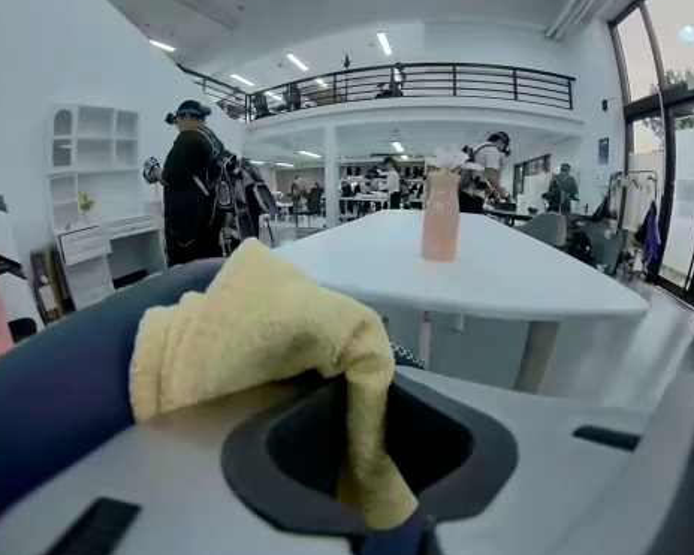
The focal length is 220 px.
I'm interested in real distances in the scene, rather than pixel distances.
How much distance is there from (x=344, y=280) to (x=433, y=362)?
110.9 centimetres

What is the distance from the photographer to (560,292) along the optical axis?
8.07 inches

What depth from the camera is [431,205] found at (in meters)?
0.307

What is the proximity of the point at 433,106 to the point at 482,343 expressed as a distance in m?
4.638

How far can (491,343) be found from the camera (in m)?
1.255

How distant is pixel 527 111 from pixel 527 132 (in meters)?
0.590

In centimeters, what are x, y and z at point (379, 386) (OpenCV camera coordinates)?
(1.3, 4.5, 8.7)

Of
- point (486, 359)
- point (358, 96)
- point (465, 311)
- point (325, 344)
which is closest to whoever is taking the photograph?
point (325, 344)

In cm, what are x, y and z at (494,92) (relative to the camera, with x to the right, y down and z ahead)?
(309.8, -391.5, 328.8)

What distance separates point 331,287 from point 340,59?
23.189 feet

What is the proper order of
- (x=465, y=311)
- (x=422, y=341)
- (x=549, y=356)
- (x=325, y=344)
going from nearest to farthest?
(x=325, y=344)
(x=465, y=311)
(x=549, y=356)
(x=422, y=341)

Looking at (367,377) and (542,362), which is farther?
(542,362)

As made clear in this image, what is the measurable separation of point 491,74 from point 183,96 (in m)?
5.704

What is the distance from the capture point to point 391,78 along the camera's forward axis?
385.6 centimetres

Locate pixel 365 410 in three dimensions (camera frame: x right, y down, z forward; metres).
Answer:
(0.007, 0.055, 0.087)

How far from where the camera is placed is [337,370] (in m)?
0.088

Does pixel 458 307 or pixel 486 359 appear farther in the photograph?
pixel 486 359

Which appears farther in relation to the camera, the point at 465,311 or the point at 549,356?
the point at 549,356

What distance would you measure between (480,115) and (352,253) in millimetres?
5161

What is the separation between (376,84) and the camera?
403.2 centimetres

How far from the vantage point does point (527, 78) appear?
2861 mm

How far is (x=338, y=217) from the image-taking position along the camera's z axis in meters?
5.260

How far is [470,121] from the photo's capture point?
358.9 cm
